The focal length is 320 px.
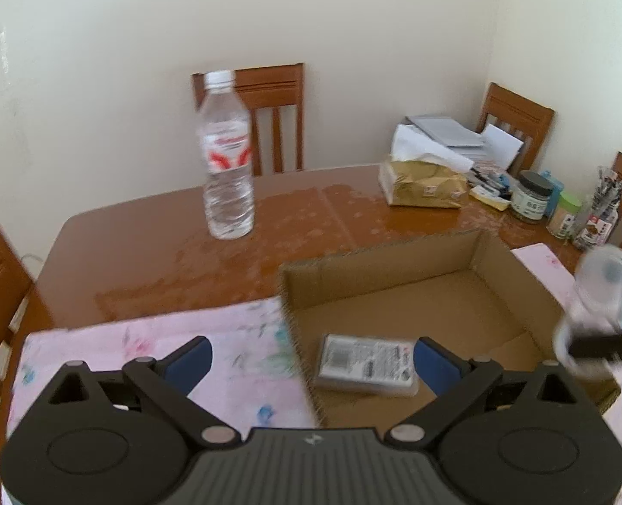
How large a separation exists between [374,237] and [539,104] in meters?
1.185

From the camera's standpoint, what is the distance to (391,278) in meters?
0.339

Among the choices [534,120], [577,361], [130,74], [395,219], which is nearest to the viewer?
[577,361]

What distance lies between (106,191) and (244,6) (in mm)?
845

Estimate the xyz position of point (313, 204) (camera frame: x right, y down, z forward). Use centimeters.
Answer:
(0.4, -7.5, 50.2)

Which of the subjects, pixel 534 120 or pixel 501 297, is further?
pixel 534 120

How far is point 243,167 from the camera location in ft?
1.247

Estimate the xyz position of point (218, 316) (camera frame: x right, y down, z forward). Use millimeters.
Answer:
(-96, 66, 321)

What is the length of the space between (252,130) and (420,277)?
0.914m

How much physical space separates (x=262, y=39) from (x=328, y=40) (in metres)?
0.240

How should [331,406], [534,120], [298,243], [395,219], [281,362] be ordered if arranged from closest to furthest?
[331,406]
[281,362]
[298,243]
[395,219]
[534,120]

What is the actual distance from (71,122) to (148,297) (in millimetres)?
979

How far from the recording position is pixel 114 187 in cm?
105.6

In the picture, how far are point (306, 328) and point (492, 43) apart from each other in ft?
5.239

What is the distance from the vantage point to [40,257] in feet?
3.539

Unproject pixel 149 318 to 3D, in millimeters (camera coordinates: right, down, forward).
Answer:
(-175, 70, 313)

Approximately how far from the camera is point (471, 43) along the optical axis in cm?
109.4

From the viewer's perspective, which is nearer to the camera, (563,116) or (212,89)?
(212,89)

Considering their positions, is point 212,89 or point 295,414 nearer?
point 295,414

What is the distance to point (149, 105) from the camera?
0.932 meters

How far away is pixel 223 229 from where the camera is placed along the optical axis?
1.375ft

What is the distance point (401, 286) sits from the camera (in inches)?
13.85

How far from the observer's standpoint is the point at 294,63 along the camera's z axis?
1009 mm
